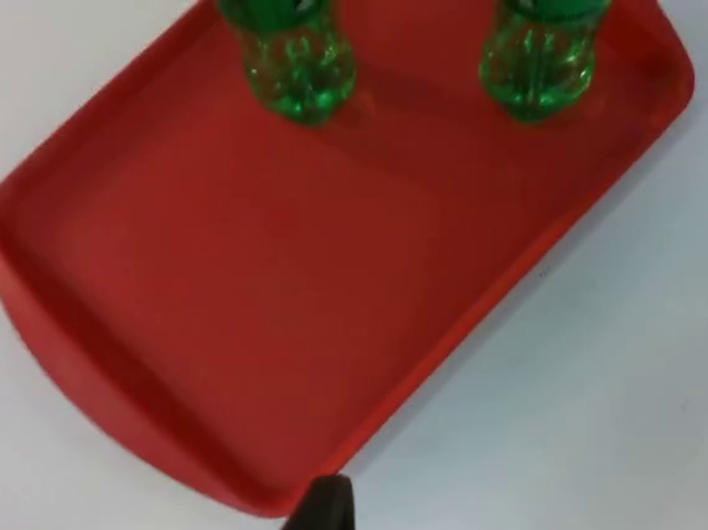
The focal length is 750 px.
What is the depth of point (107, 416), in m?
0.391
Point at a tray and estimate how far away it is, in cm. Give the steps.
Pixel: (237, 281)
Edge pixels: (177, 23), (482, 316)
Size in pixels = √((482 − 177)² + (316 − 23)²) = 423 px
True size ≈ 25.4 cm
Distance from the camera = focal length × true size / size in pixels = 750 × 25.4 / 423 = 45.0 cm
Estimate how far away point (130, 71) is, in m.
0.451
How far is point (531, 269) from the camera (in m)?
0.414
